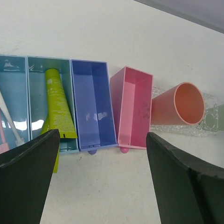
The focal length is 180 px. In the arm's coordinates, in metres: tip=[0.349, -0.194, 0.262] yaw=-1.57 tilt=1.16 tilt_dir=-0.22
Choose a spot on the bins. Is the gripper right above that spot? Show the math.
Bins: at (91, 107)
Where the gripper would land: (51, 146)
Error right in the image ≈ 0.079 m
Error up in the image ≈ 0.087 m
Image right, in the arm's axes = (cos(yaw), sin(yaw)) = (cos(-1.57), sin(-1.57)) = (0.001, -1.000)
Image up, in the arm's axes = (-sin(yaw), cos(yaw)) = (1.000, 0.001)
Move = error right * image right + error up * image up = 0.079 * (0.001, -1.000) + 0.087 * (1.000, 0.001) = (0.087, -0.079) m
Target = tip + move = (0.349, -0.194) + (0.087, -0.079) = (0.436, -0.273) m
Length of the move = sqrt(0.087^2 + (-0.079)^2) = 0.118 m
Lined up (within 0.02 m)? 0.118 >= 0.02, so no
